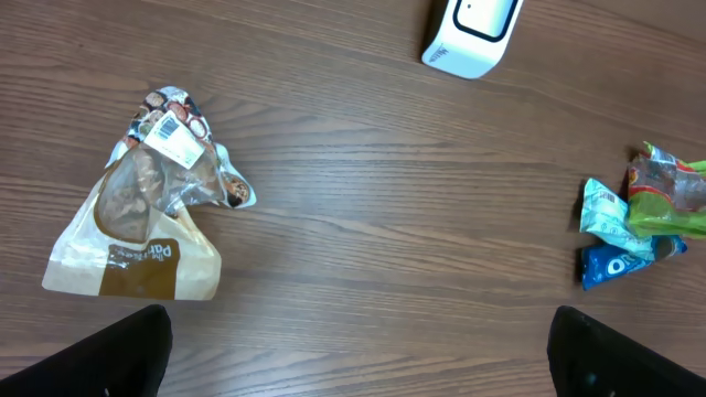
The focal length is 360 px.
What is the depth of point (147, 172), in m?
0.34
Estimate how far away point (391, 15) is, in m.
0.46
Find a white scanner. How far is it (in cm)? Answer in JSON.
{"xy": [471, 25], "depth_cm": 41.8}
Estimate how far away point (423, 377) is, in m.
0.46
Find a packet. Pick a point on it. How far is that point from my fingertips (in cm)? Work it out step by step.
Where the fingertips would meet: pixel (351, 326), depth ≈ 9.5 cm
Packet: pixel (134, 249), depth ≈ 34.5 cm
Ahead = object depth − fingertip depth = 34.5 − 9.5 = 25.0 cm
Right of the fingertips ≈ -21.3 cm
Down from the fingertips ≈ 1.4 cm
Straight-line distance = √(ahead² + right² + down²) = √(25.0² + (-21.3)² + 1.4²) = 32.9 cm
